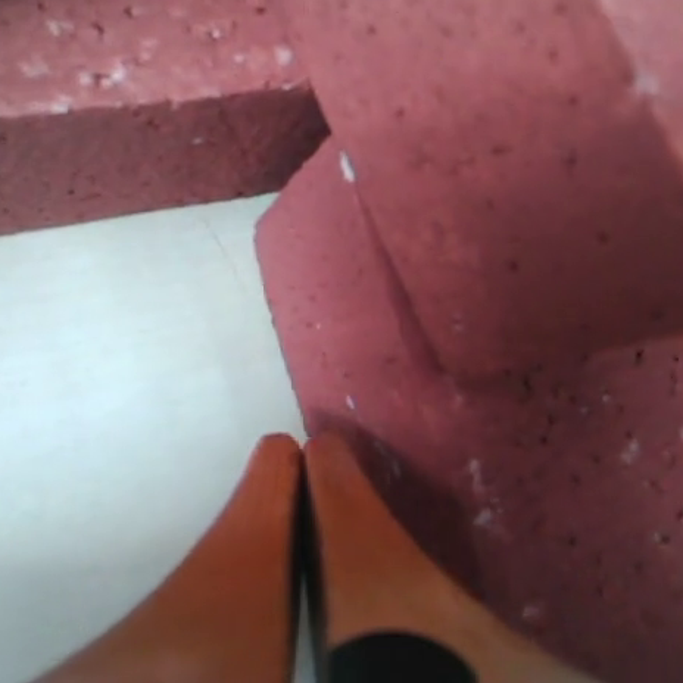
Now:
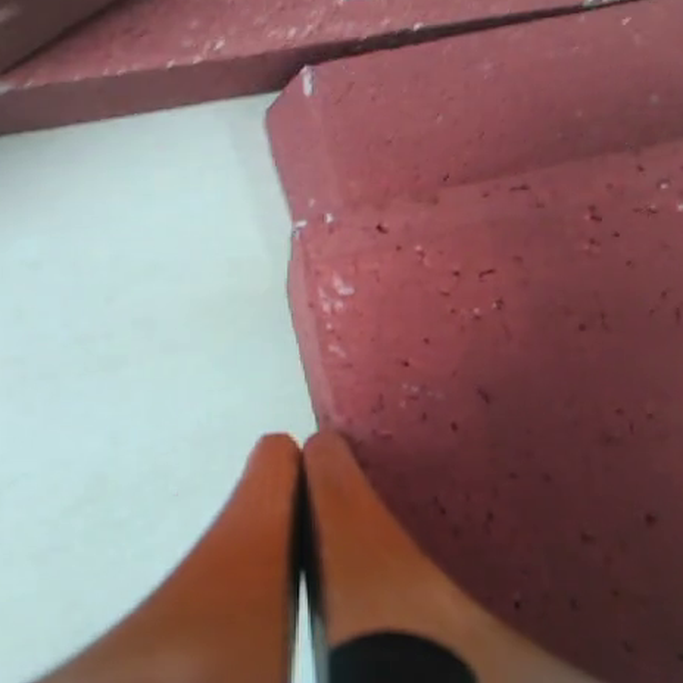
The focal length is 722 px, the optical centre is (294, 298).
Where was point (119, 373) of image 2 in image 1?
out of view
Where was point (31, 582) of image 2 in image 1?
out of view
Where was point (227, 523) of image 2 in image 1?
on the gripper
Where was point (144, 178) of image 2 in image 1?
[43, 362]
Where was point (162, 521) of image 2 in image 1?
out of view
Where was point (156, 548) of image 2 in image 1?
out of view
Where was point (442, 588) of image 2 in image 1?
on the gripper
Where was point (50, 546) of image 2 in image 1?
out of view
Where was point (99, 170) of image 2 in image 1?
out of view
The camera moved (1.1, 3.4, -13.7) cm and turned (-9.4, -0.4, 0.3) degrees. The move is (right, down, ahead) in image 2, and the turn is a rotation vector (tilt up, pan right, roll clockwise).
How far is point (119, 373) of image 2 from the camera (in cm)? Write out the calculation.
Same point in image 1: out of view, so can't triangulate
Estimated depth ~ 26.0 cm
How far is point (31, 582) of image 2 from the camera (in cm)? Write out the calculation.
Same point in image 1: out of view, so can't triangulate
Estimated depth ~ 24.5 cm
